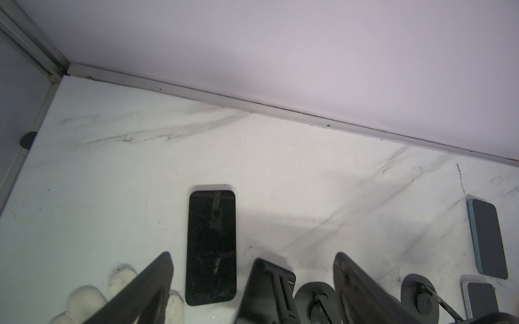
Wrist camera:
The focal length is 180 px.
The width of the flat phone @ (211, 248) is 7.2cm.
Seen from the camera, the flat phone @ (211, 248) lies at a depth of 27.3cm.
